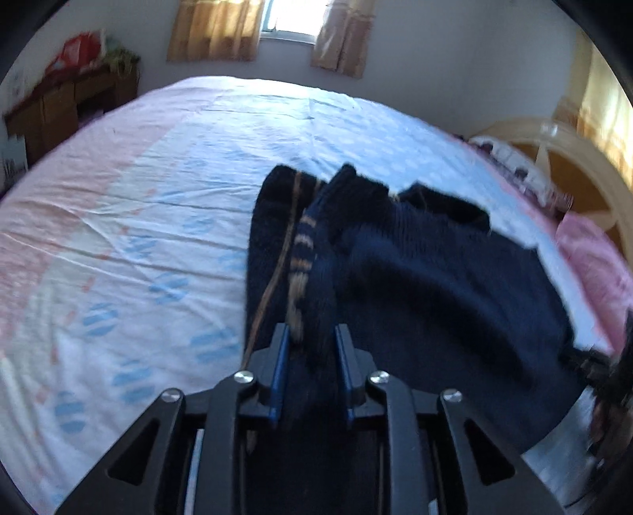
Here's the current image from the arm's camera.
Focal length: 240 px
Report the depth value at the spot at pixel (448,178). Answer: 42.5 centimeters
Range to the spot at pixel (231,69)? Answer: 131.6 centimeters
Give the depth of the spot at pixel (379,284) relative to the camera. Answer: 15.1 centimeters
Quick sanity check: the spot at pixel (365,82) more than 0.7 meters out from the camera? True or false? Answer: true
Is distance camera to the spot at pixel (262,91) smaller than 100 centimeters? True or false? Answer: true
